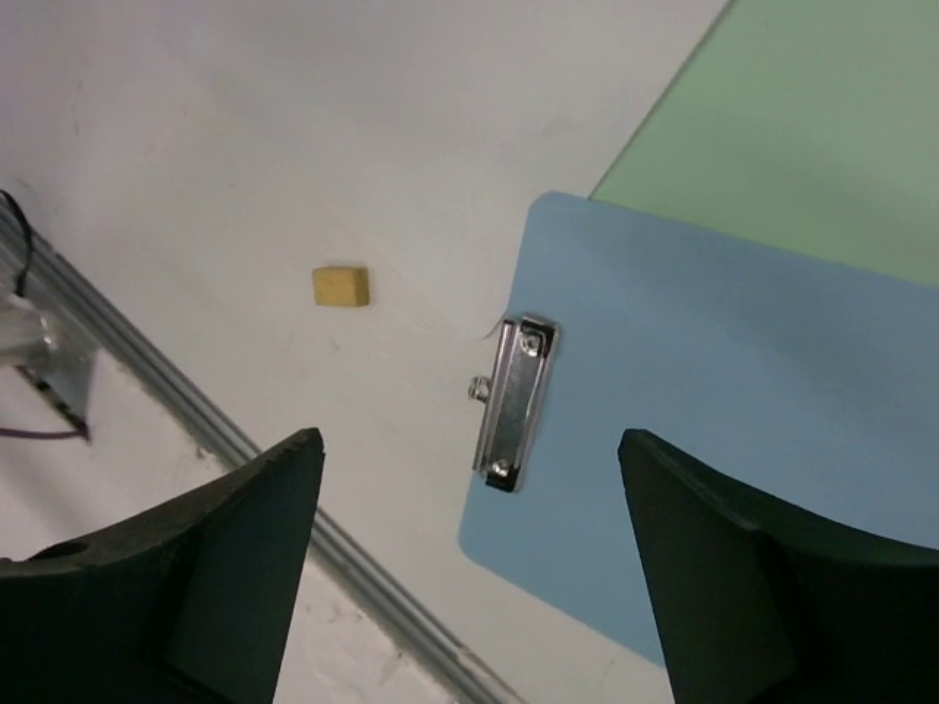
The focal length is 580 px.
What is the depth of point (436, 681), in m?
0.377
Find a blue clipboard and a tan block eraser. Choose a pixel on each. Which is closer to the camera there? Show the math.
Blue clipboard: pixel (784, 365), depth: about 23.5 cm
Tan block eraser: pixel (338, 285), depth: about 33.2 cm
Compare the depths: 23.5 < 33.2
Closer to the camera: blue clipboard
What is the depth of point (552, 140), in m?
0.262
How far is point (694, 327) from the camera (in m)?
0.249
